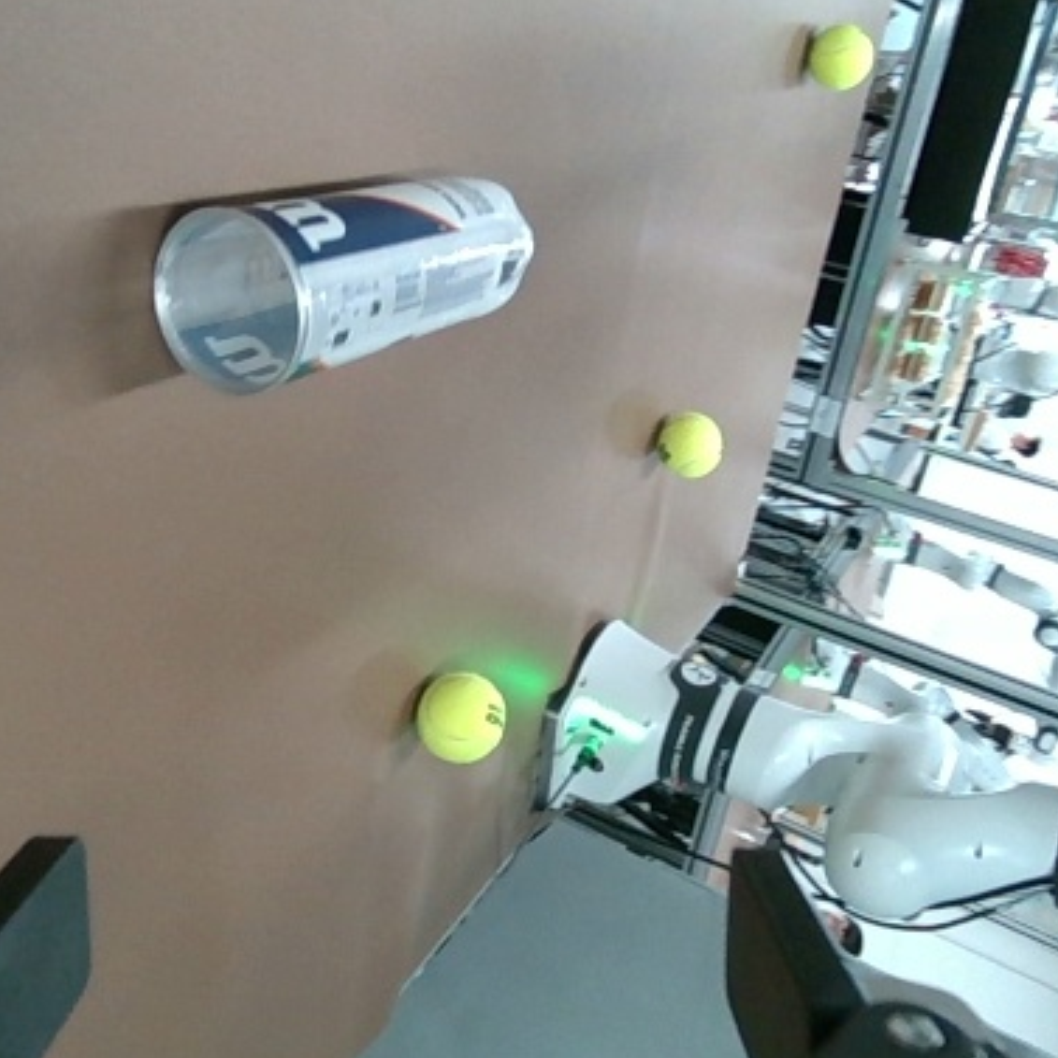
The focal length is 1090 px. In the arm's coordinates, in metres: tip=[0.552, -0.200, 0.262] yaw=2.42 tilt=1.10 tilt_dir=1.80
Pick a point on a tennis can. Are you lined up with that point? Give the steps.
Tennis can: pixel (343, 284)
Going straight down, the gripper lands: left of the image
Offset right in the image: about 0.252 m
Offset up in the image: about -0.047 m
Image right, in the arm's axes = (cos(yaw), sin(yaw)) = (cos(2.42), sin(2.42)) = (-0.751, 0.661)
Image up, in the arm's axes = (-sin(yaw), cos(yaw)) = (-0.661, -0.751)
Move = offset right * image right + offset up * image up = 0.252 * (-0.751, 0.661) + (-0.047) * (-0.661, -0.751) = (-0.158, 0.202) m
Goal = tip + move = (0.552, -0.200) + (-0.158, 0.202) = (0.394, 0.002) m
Length of the move = sqrt((-0.158)^2 + 0.202^2) = 0.256 m
Lined up (within 0.02 m)? 0.256 >= 0.02, so no
